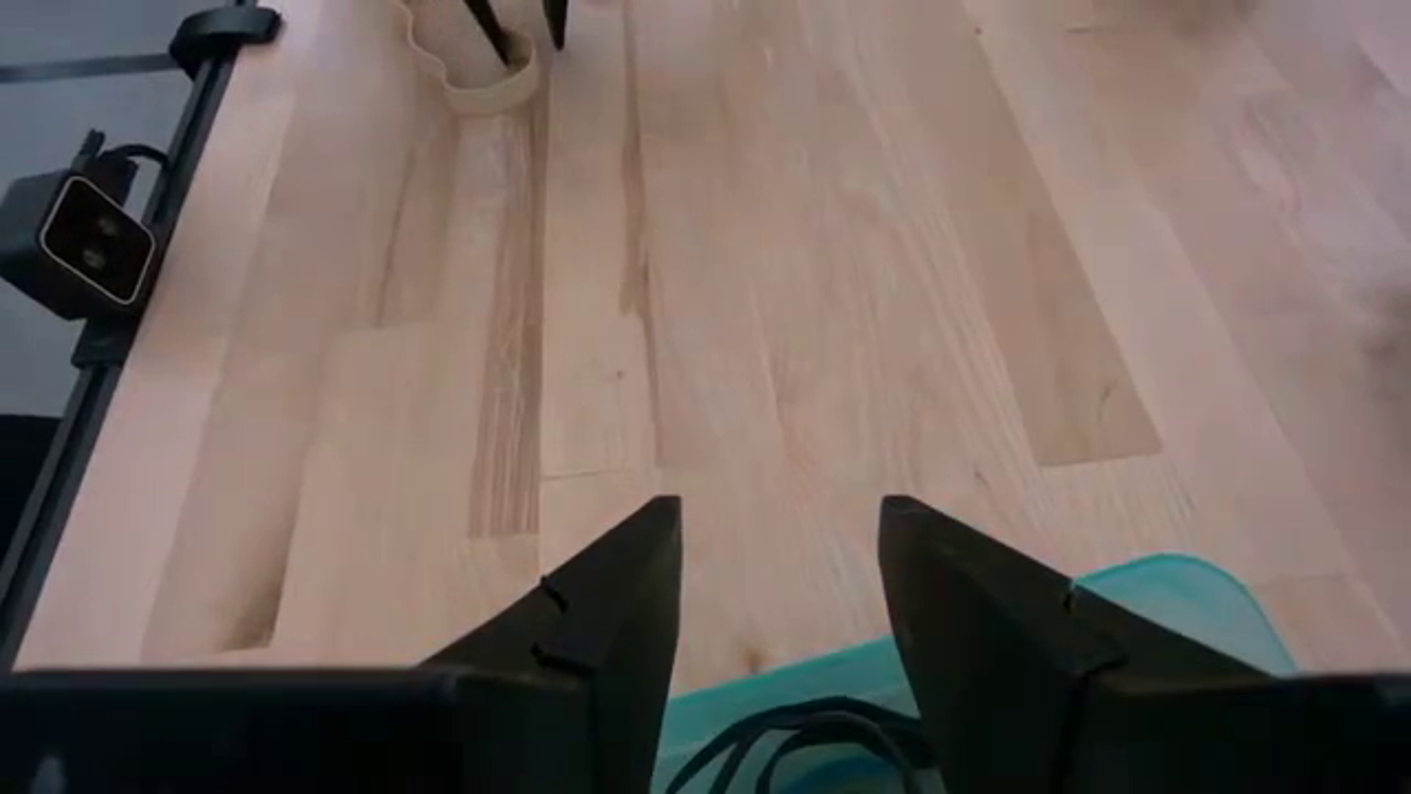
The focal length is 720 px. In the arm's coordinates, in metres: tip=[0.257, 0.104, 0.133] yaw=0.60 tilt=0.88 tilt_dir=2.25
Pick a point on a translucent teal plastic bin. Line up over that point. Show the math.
Translucent teal plastic bin: pixel (1173, 587)
Where the gripper would land: (786, 671)
Gap right in the picture ~ 0.102 m
Gap up in the picture ~ 0.013 m
Picture right, in the arm's axes = (cos(yaw), sin(yaw)) = (cos(0.60), sin(0.60)) = (0.825, 0.565)
Picture up, in the arm's axes = (-sin(yaw), cos(yaw)) = (-0.565, 0.825)
Move = gap right * picture right + gap up * picture up = 0.102 * (0.825, 0.565) + 0.013 * (-0.565, 0.825) = (0.077, 0.068) m
Target = tip + move = (0.257, 0.104) + (0.077, 0.068) = (0.334, 0.172) m
Length of the move = sqrt(0.077**2 + 0.068**2) = 0.103 m
Lined up already (within 0.02 m)? 0.103 >= 0.02, so no
